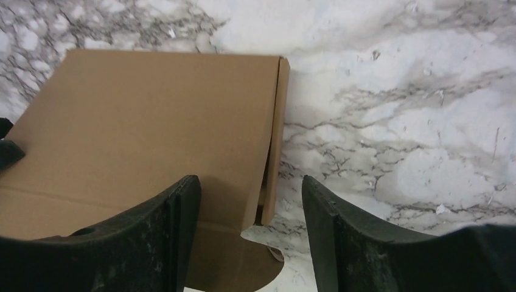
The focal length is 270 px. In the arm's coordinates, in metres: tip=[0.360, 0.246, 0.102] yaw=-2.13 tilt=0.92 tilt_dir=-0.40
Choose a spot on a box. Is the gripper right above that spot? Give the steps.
Box: pixel (139, 118)
Going straight down, the gripper lands at: (254, 179)
Error right in the image ≈ -0.084 m
Error up in the image ≈ 0.040 m
Image right, in the arm's axes = (cos(yaw), sin(yaw)) = (cos(-2.13), sin(-2.13)) = (-0.531, -0.848)
Image up, in the arm's axes = (-sin(yaw), cos(yaw)) = (0.848, -0.531)
Move = error right × image right + error up × image up = -0.084 × (-0.531, -0.848) + 0.040 × (0.848, -0.531) = (0.079, 0.050) m
Goal = tip + move = (0.360, 0.246) + (0.079, 0.050) = (0.439, 0.296) m
Length of the move = √(0.079² + 0.050²) = 0.093 m
Lined up (within 0.02 m)? 0.093 ≥ 0.02, so no
